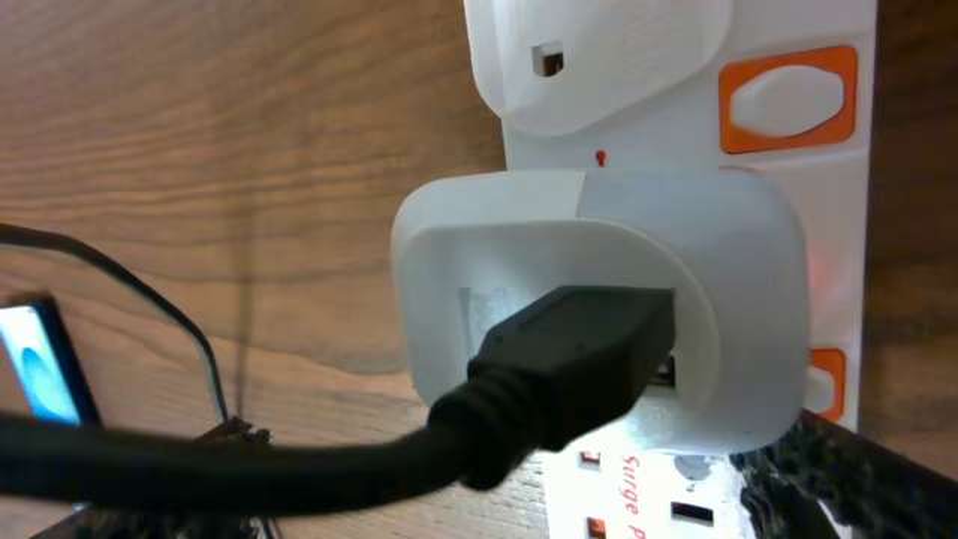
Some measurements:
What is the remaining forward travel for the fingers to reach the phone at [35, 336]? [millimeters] Around 175 mm
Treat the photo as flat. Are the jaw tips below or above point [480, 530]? Above
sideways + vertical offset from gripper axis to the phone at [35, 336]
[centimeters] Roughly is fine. Left 27 cm, down 9 cm
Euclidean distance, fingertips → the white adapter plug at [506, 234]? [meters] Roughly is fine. Around 0.05 m
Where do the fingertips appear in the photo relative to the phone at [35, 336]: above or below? Below
